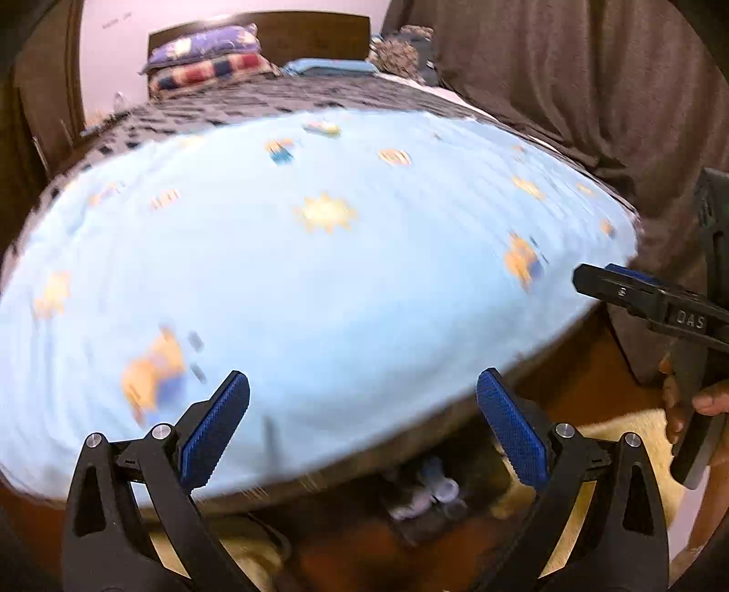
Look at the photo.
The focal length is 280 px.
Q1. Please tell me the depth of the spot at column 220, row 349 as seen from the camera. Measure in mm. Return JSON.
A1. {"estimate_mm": 143}

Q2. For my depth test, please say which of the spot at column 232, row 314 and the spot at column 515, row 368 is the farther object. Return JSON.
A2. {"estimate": "spot at column 515, row 368"}

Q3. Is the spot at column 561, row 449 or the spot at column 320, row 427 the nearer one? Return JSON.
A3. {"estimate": "spot at column 561, row 449"}

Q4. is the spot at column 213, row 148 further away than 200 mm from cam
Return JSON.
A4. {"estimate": true}

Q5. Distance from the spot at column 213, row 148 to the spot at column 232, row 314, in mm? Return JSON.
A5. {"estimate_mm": 338}

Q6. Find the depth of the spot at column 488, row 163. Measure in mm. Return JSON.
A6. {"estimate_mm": 371}

